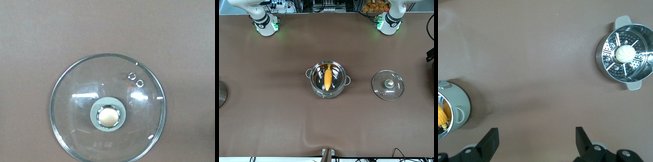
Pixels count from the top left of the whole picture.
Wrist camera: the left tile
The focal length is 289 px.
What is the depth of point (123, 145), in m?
0.62
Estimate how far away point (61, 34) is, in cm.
58.3
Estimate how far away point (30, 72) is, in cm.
60.1
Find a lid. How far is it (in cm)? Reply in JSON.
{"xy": [107, 110], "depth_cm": 55.5}
